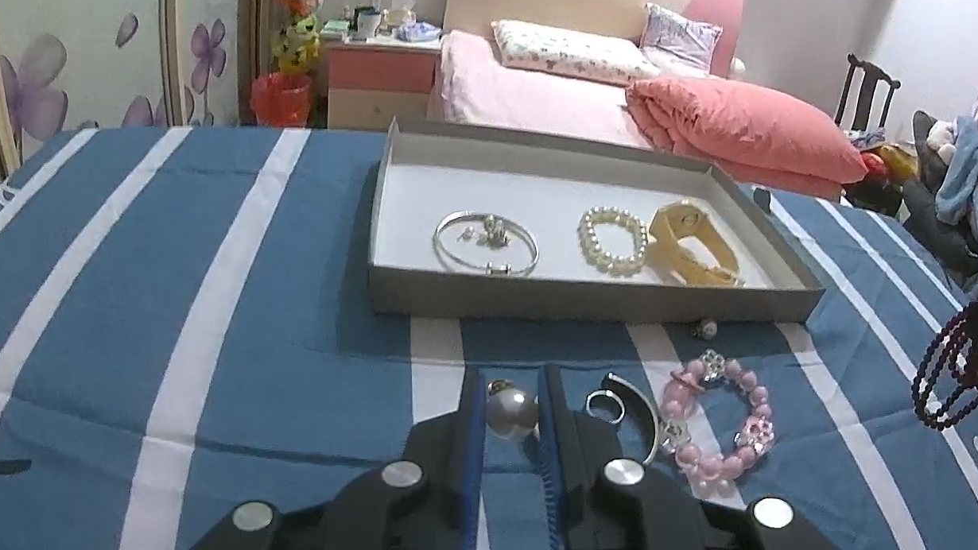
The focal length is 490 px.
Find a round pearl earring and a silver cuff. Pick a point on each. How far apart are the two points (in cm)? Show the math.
Round pearl earring: pixel (512, 415), depth ≈ 11.5 cm
Silver cuff: pixel (638, 411), depth ≈ 24.6 cm
Offset in the image plane ≈ 7.9 cm
Depth offset = 24.6 - 11.5 = 13.1 cm
Total distance = √(offset in the image plane² + depth offset²) = √(7.9² + 13.1²) = 15.3 cm
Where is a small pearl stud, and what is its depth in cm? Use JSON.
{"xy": [707, 330], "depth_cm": 30.2}
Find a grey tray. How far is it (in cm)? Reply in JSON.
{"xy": [586, 302], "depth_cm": 28.1}
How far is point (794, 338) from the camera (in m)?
0.321
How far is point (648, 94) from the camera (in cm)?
152.6
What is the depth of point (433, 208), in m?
0.362
